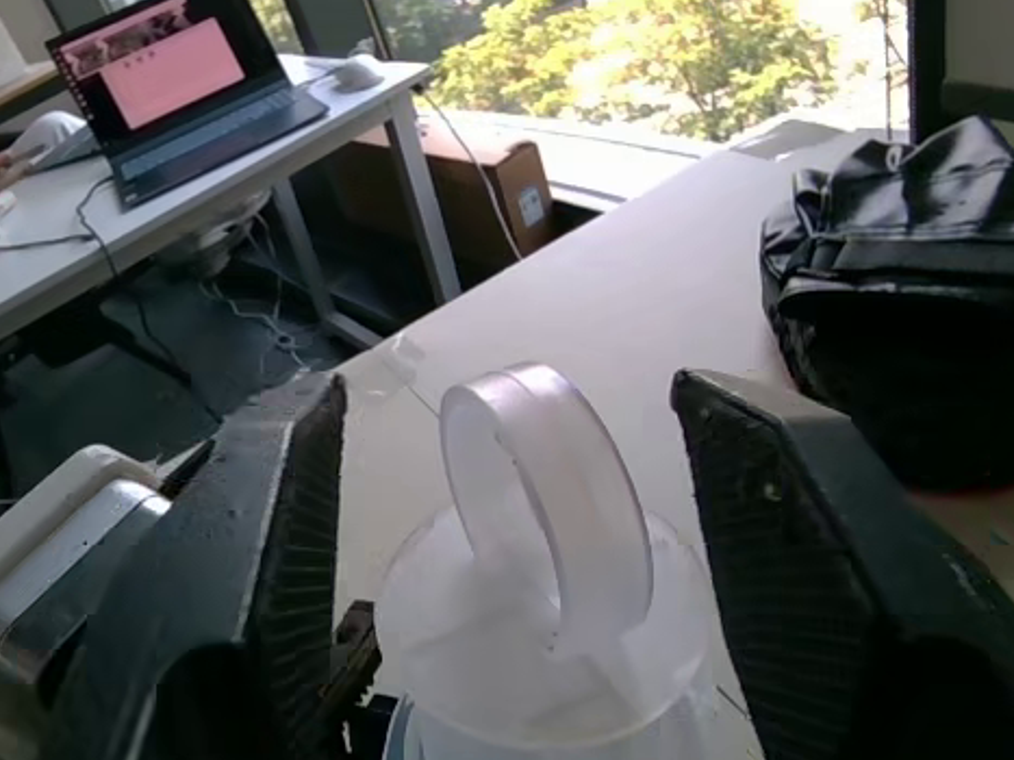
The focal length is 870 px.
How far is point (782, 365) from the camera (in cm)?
50.5
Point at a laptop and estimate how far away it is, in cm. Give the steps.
Position in the image: (181, 87)
Edge pixels: (92, 125), (266, 39)
Size in pixels = sqrt((266 - 92)^2 + (125 - 39)^2) = 194 px
Actual size: about 23.8 cm
Distance from the camera = focal length * actual size / size in pixels = 870 * 23.8 / 194 = 106.7 cm
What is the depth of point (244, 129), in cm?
106.5
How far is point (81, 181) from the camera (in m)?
1.12
